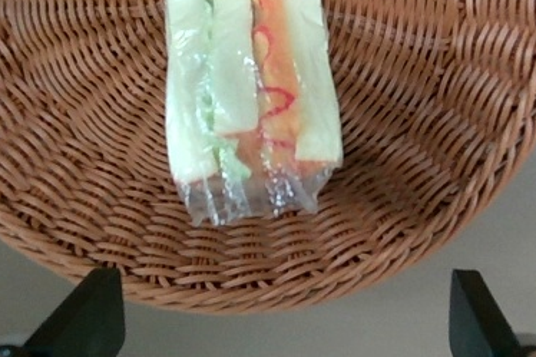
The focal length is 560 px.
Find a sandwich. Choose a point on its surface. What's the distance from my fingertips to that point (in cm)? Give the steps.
Where the fingertips would meet: pixel (290, 278), depth ≈ 16.3 cm
Sandwich: pixel (245, 29), depth ≈ 17.0 cm
Forward = object depth − fingertip depth = 17.0 − 16.3 = 0.7 cm
Right of the fingertips ≈ -1.4 cm
Down from the fingertips ≈ -7.4 cm
Straight-line distance = √(forward² + right² + down²) = √(0.7² + (-1.4)² + (-7.4)²) = 7.6 cm
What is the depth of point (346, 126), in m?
0.270
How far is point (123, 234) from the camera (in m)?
0.263
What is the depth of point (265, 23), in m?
0.172
